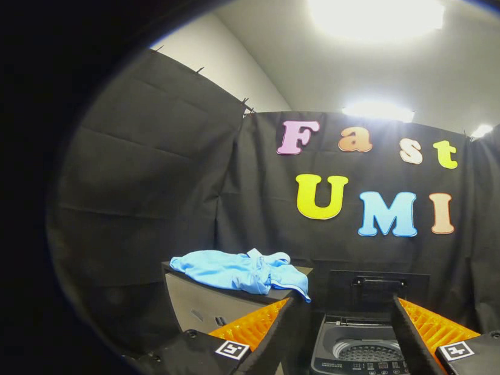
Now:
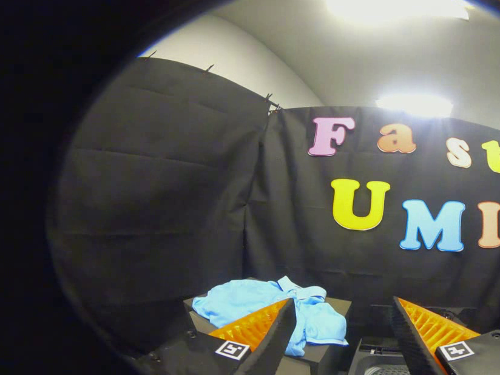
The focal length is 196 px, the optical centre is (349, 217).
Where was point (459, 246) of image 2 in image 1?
[413, 231]
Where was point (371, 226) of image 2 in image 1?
[331, 215]
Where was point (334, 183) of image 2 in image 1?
[299, 178]
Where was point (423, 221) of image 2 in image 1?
[378, 210]
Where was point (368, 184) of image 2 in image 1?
[329, 179]
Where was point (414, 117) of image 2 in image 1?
[372, 121]
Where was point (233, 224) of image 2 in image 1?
[207, 212]
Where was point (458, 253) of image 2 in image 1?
[412, 238]
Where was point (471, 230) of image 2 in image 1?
[423, 218]
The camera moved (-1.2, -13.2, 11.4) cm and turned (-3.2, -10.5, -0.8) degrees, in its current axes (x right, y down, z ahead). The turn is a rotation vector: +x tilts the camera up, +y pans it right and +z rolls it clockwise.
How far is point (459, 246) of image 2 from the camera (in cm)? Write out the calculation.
Same point in image 1: (413, 231)
Lens distortion: too large to triangulate
Estimated depth ≈ 93.5 cm
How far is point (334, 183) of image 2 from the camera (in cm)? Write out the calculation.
Same point in image 1: (299, 178)
Lens distortion: too large to triangulate
Estimated depth ≈ 108.2 cm
